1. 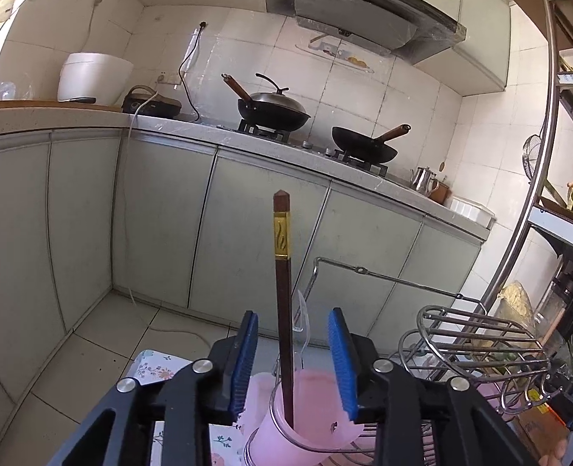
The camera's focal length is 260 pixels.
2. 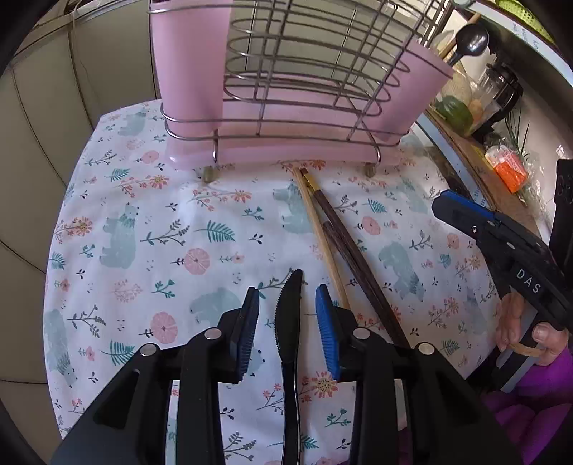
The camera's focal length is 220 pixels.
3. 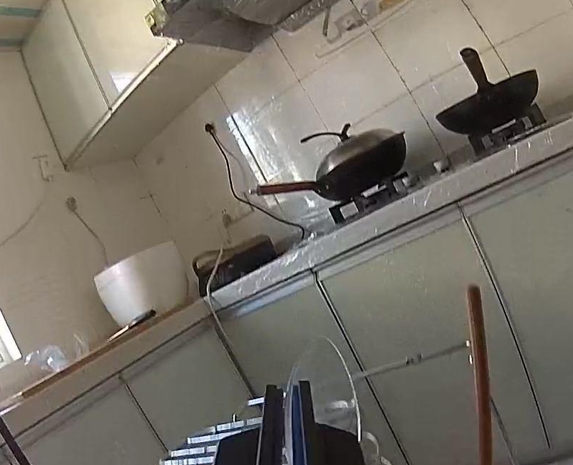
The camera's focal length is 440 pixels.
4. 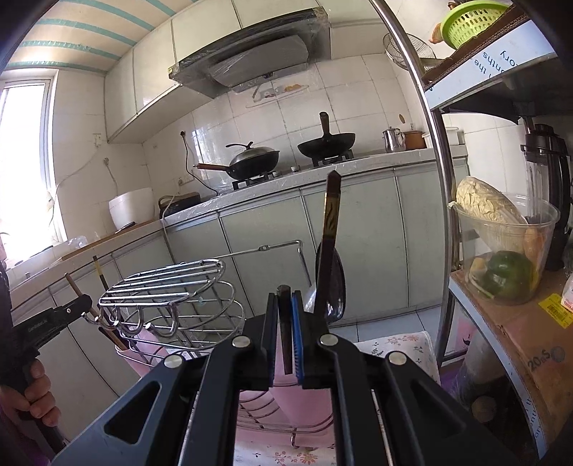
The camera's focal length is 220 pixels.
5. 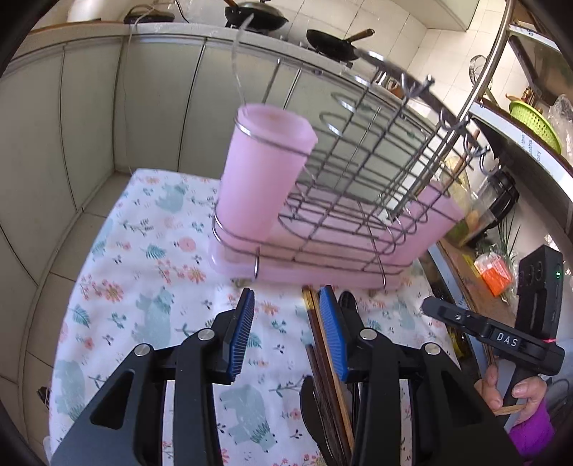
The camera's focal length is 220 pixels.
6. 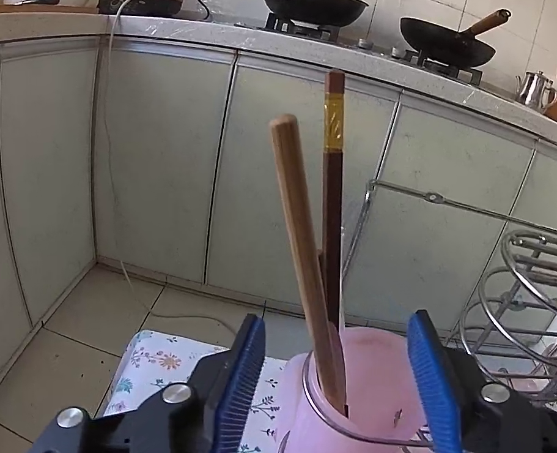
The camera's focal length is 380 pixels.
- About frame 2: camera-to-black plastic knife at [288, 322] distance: 15 centimetres
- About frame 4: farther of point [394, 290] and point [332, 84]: Point [332, 84]
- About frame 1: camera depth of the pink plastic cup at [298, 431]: 12 centimetres
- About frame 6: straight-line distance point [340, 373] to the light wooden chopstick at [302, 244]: 6 centimetres
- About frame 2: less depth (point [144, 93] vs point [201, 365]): Point [201, 365]
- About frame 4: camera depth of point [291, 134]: 131 centimetres
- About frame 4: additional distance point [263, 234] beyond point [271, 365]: 89 centimetres
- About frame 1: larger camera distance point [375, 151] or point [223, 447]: Point [375, 151]
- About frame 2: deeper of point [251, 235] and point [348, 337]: Point [251, 235]
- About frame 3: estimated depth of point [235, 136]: 175 centimetres
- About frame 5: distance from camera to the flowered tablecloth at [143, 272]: 19 centimetres
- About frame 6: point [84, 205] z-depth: 98 centimetres
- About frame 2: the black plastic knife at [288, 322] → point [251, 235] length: 7 centimetres
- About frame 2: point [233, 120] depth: 16 centimetres
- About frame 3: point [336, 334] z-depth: 108 centimetres
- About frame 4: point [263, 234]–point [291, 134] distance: 77 centimetres
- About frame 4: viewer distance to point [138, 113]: 104 centimetres
